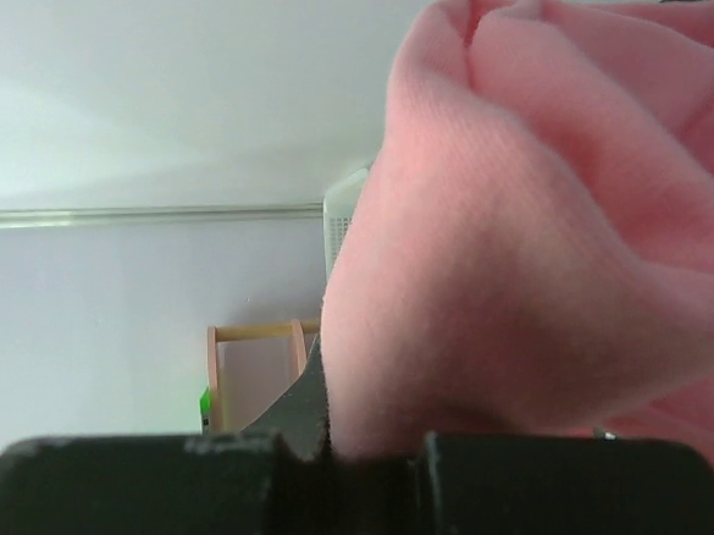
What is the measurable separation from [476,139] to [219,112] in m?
0.491

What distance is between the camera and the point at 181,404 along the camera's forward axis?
1.045m

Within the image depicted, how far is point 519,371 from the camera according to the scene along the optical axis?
74 millimetres

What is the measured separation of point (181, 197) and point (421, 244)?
0.958 metres

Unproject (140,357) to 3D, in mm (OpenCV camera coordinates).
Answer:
(-460, 192, 1024)

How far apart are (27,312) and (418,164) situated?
1122 mm

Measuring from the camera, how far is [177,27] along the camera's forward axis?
13.44 inches

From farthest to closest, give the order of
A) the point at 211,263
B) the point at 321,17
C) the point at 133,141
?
the point at 211,263 > the point at 133,141 > the point at 321,17

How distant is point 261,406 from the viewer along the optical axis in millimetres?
1060

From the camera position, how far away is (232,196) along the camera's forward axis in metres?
0.975

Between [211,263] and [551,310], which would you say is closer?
[551,310]

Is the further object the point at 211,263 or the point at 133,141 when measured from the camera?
the point at 211,263

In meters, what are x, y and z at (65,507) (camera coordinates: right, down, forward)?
(-0.019, 0.015, 0.031)

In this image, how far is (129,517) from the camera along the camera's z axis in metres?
0.030

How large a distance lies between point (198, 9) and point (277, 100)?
0.176m

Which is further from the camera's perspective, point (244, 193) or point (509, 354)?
point (244, 193)

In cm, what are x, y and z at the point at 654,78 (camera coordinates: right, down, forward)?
(7.2, -4.5, 11.3)

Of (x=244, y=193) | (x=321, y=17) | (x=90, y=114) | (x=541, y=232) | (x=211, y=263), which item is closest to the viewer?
(x=541, y=232)

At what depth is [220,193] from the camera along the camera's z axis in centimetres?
94.0

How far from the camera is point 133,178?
0.783 m

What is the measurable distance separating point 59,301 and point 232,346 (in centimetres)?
35.8

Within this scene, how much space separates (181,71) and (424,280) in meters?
0.408

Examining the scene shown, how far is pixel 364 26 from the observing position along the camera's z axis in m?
0.363
